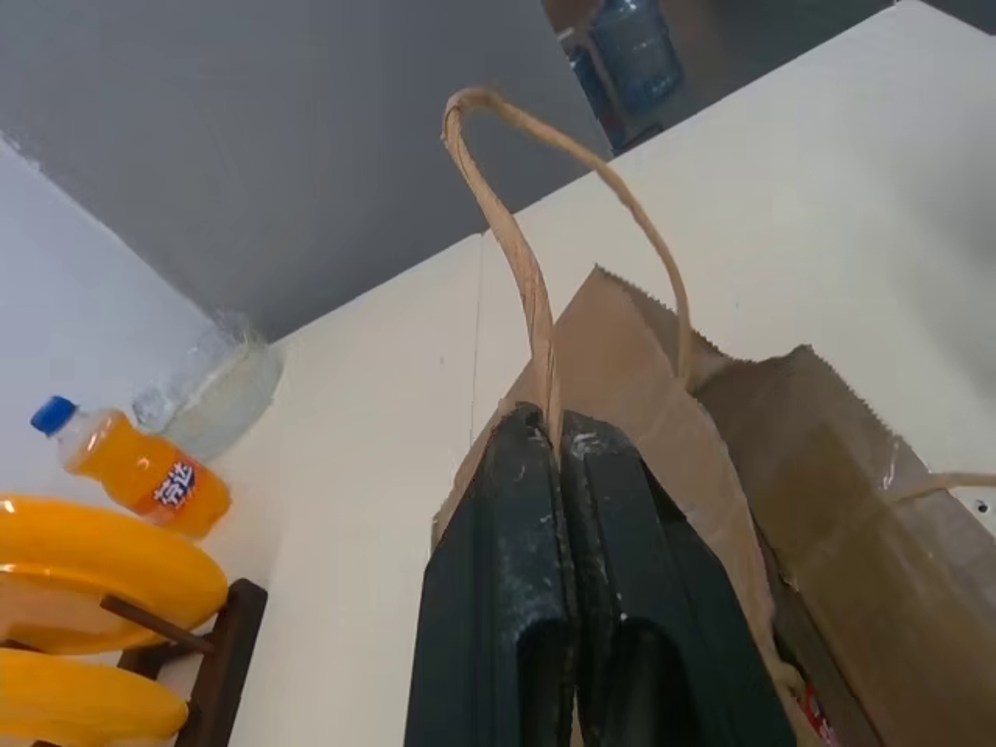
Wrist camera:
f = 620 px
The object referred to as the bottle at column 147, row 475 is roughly 153 millimeters long.
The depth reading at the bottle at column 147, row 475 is 469 millimeters.
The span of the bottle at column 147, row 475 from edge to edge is 53 millimeters.
